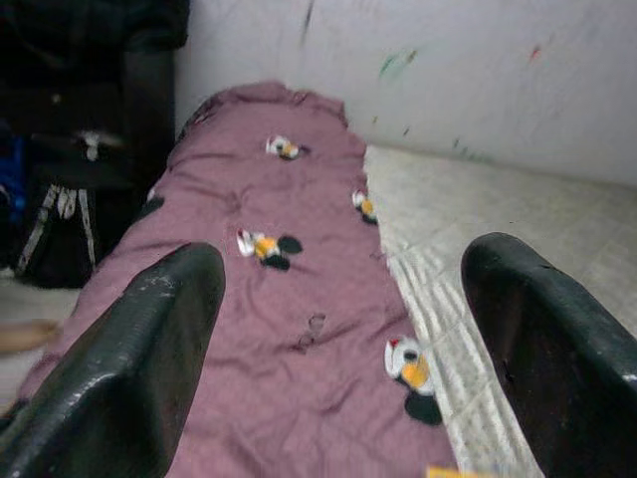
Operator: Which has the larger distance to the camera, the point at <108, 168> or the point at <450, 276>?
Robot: The point at <108, 168>
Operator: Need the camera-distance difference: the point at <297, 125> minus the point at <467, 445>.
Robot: Approx. 68.0 centimeters
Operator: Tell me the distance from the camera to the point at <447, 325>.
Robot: Approx. 67.6 centimeters
